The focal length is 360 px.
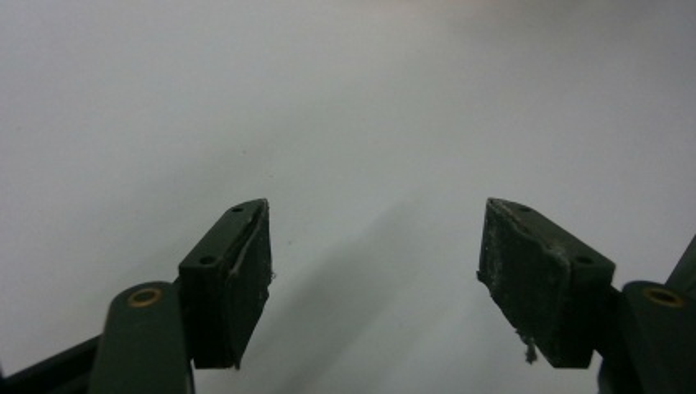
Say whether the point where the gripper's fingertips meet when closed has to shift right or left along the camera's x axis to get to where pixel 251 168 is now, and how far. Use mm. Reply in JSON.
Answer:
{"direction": "left", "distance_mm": 55}

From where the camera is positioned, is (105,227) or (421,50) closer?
(105,227)

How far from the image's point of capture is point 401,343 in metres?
0.144

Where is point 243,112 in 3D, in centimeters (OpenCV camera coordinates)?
(-5.3, -4.3, 18.2)

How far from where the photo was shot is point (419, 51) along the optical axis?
208 millimetres

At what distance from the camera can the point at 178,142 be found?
0.562ft

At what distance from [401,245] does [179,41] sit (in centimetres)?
16.4

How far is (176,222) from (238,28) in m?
0.120

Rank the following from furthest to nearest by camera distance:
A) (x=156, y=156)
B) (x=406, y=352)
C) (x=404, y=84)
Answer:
(x=404, y=84)
(x=156, y=156)
(x=406, y=352)

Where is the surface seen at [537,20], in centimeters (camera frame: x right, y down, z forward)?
(12.1, -11.3, 22.6)

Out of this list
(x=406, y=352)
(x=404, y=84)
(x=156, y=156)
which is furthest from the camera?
(x=404, y=84)

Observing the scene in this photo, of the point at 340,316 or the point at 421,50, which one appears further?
the point at 421,50

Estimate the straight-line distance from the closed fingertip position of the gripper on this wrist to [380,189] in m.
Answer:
0.059

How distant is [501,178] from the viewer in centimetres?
18.0

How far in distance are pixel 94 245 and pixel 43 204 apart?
0.102ft

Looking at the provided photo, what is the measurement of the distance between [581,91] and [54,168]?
0.277 metres

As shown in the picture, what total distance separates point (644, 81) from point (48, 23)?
13.50 inches

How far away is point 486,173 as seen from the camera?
7.10 inches

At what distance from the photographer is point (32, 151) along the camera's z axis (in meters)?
0.162

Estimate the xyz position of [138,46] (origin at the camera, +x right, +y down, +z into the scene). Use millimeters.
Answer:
(-114, -82, 193)

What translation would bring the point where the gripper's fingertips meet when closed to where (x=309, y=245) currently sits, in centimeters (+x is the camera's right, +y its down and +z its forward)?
(-2.7, 1.4, 4.3)

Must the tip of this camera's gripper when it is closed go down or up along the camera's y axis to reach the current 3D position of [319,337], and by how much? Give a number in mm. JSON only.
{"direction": "down", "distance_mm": 48}

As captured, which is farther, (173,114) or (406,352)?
(173,114)

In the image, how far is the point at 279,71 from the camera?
0.640ft

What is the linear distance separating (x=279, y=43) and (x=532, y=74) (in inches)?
5.83

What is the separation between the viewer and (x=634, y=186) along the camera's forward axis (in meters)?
0.185

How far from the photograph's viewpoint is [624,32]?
0.228 meters
